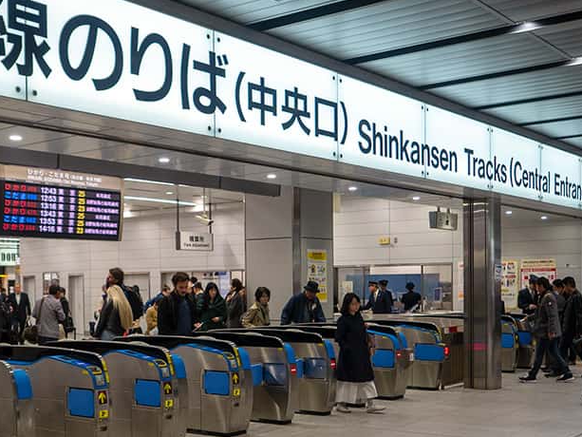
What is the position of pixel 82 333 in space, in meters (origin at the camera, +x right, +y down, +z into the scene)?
(-6.26, 3.46, 25.79)

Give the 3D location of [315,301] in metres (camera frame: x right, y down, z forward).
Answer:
(0.35, 1.19, 12.61)

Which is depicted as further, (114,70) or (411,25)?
(411,25)

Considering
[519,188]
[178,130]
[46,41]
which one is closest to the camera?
[46,41]

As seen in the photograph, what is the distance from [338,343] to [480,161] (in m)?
2.80

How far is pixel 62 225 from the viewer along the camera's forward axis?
31.9ft

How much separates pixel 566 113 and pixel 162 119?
6657 mm

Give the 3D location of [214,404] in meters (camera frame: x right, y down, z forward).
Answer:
(-0.76, 1.82, 8.57)

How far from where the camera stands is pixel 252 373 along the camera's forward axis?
8.85 metres

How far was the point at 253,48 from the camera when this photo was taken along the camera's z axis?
6910 mm

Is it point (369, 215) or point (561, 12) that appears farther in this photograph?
point (369, 215)

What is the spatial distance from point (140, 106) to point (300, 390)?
5.40 m

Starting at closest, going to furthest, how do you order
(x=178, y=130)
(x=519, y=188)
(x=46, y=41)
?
(x=46, y=41) < (x=178, y=130) < (x=519, y=188)

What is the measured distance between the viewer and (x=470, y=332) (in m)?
12.3

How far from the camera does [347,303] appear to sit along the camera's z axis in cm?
1000

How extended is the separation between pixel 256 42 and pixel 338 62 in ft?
4.56

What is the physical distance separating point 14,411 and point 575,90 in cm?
677

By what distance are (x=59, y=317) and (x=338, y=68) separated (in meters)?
6.32

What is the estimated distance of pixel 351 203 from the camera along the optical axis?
71.5ft

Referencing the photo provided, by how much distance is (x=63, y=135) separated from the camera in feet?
20.9

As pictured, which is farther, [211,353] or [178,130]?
[211,353]

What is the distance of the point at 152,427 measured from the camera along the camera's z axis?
7.78 metres

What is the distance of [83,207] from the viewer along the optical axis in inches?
392
